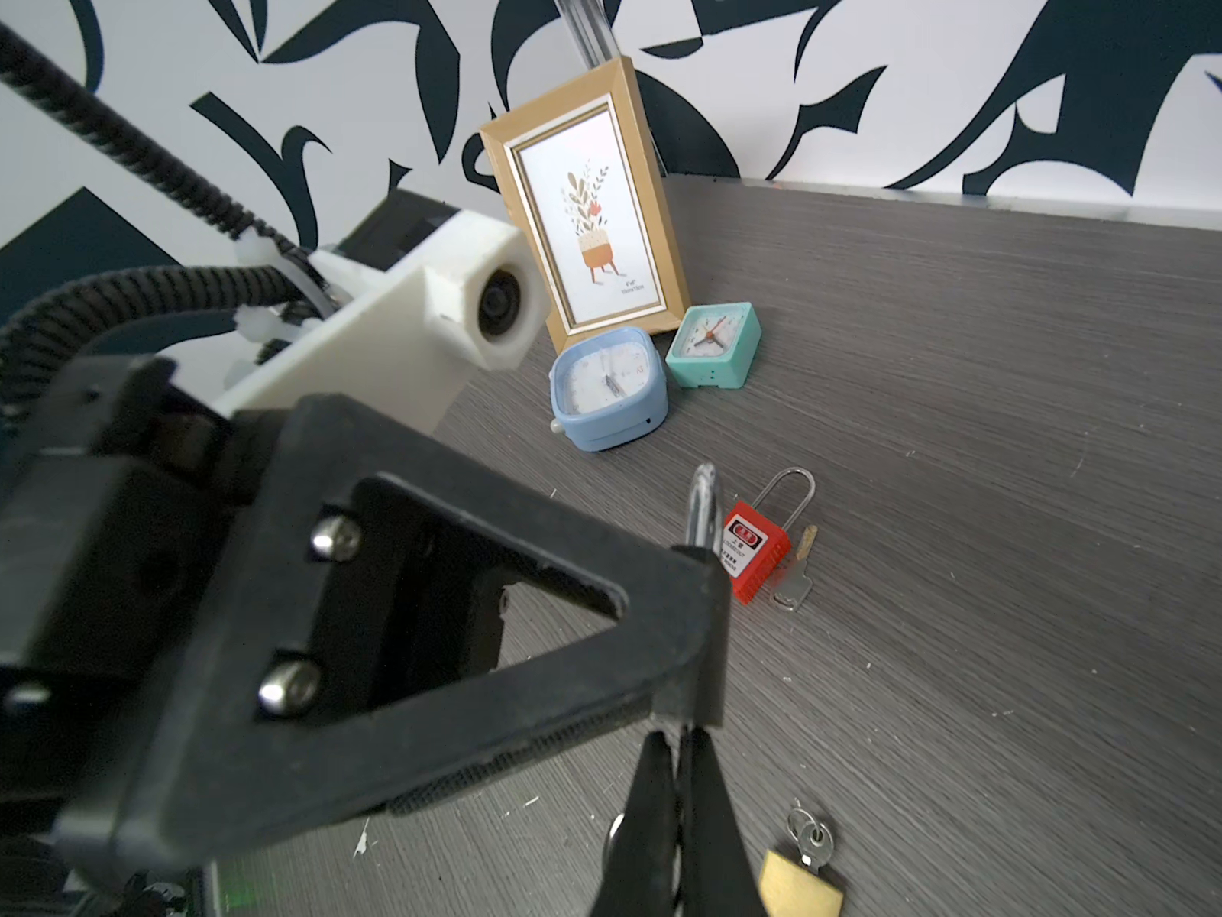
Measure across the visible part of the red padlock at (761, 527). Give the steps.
Actual size ≈ 4.1 cm
Edge pixels: (734, 507), (789, 548)
Size in the image = √((789 − 734)² + (548 − 507)²) = 69 px
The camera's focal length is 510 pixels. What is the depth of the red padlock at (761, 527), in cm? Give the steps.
Depth = focal length × actual size / size in the image = 510 × 4.1 / 69 = 30.3 cm
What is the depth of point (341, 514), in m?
0.086
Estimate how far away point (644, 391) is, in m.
0.390
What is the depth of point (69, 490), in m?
0.071
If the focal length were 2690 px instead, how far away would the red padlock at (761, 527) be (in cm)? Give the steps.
Depth = focal length × actual size / size in the image = 2690 × 4.1 / 69 = 159.8 cm
